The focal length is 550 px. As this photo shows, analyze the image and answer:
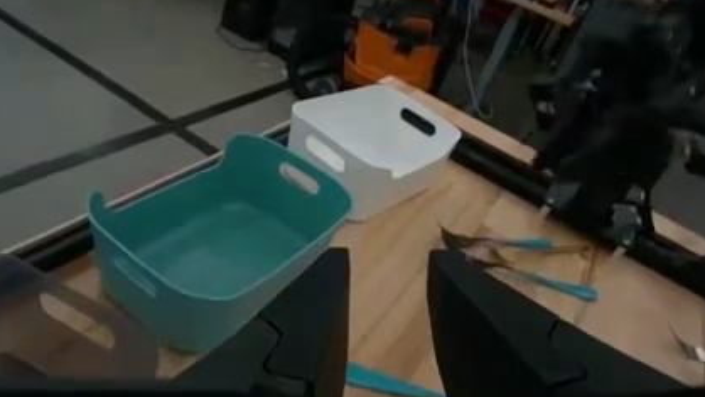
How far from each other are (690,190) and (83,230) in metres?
3.608

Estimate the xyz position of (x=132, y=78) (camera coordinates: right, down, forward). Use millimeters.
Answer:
(-1005, -547, 2463)

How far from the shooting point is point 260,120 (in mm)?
2500

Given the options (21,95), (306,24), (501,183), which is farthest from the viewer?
(306,24)

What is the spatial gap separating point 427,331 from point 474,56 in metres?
3.237

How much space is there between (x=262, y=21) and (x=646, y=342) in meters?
3.000

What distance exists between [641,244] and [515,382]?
74.8 centimetres

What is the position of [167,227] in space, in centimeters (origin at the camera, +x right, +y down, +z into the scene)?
(-16.6, 2.6, 49.1)

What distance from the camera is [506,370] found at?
0.070 meters

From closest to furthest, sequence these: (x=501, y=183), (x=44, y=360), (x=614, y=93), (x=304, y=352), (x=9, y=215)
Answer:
(x=304, y=352) → (x=44, y=360) → (x=614, y=93) → (x=501, y=183) → (x=9, y=215)

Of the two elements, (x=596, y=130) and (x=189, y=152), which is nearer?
(x=596, y=130)

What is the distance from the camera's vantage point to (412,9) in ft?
9.312

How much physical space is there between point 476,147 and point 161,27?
8.763ft

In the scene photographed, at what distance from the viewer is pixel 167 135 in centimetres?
216.7

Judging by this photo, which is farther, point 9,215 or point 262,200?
point 9,215

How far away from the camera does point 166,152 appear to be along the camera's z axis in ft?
6.809

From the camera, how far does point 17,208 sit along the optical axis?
1.608 m

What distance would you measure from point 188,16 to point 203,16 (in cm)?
10.3

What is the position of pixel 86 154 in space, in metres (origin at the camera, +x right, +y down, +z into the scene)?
(-0.943, -0.156, 1.919)

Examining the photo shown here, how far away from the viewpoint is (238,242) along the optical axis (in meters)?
0.519

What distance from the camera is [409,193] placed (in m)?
0.670

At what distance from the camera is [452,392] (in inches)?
3.61

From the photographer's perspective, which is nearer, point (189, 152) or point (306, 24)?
point (189, 152)
